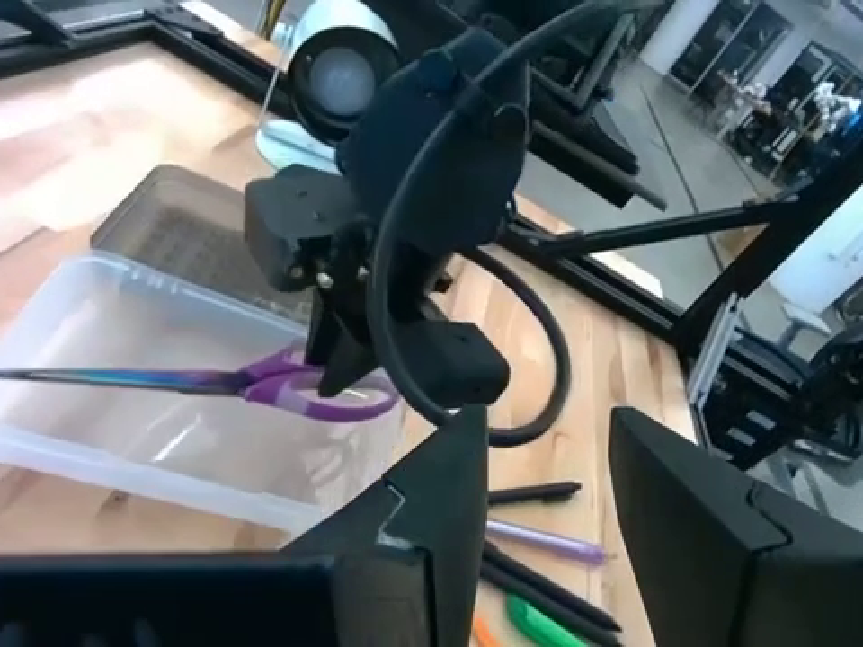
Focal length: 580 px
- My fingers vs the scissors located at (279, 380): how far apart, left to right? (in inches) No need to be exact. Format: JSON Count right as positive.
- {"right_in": -5}
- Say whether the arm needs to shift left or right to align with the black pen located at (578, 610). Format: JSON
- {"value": "right"}
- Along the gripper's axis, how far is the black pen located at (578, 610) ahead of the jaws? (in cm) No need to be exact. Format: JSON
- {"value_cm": 20}
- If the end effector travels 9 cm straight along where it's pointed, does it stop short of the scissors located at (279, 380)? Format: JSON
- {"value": true}
